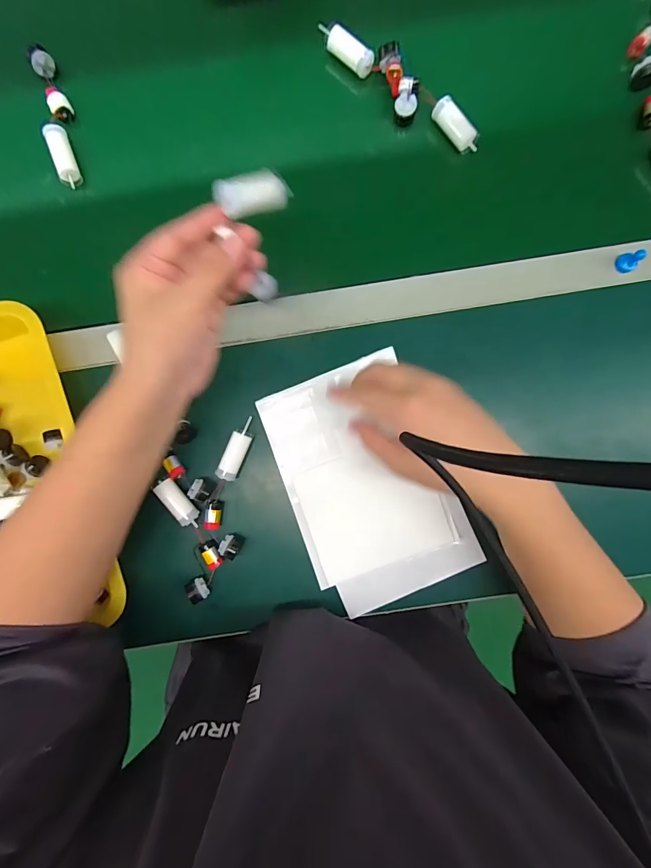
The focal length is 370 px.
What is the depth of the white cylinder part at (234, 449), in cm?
37.4
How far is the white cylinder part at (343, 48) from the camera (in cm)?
38.0
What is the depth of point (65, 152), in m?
0.379
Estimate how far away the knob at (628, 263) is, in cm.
36.6
